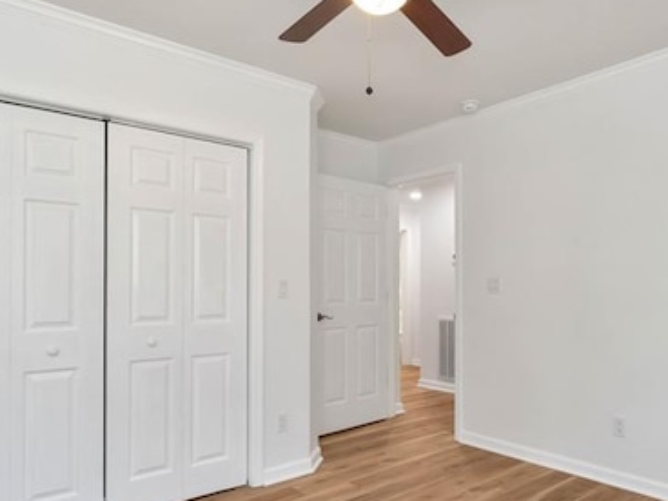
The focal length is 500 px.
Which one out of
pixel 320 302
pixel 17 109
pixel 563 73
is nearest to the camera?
pixel 17 109

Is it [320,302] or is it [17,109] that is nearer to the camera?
[17,109]

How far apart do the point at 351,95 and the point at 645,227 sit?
2.11 metres

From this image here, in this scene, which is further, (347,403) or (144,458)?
(347,403)

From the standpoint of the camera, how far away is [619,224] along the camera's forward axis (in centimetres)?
298

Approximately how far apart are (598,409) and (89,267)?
3.08 metres

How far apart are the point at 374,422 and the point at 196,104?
2991mm

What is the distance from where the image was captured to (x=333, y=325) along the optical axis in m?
4.22

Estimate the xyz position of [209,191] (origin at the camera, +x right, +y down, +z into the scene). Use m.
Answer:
(-0.72, -0.34, 3.09)

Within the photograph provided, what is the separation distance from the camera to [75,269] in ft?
8.73

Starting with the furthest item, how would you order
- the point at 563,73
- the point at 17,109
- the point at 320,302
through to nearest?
the point at 320,302, the point at 563,73, the point at 17,109

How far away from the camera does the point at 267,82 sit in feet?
10.8

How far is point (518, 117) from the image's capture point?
3585 mm

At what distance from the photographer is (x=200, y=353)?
2992 millimetres

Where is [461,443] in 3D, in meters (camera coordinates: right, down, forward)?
(1.02, 1.54, 3.78)

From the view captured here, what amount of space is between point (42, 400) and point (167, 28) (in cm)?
198

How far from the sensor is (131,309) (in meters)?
2.80

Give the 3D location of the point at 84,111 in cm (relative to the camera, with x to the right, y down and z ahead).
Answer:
(-125, -69, 273)

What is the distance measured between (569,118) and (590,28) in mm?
794

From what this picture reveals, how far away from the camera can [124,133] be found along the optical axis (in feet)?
9.34

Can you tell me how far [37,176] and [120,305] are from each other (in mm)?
733

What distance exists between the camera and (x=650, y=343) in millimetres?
2779

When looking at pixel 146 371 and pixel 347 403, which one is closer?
pixel 146 371
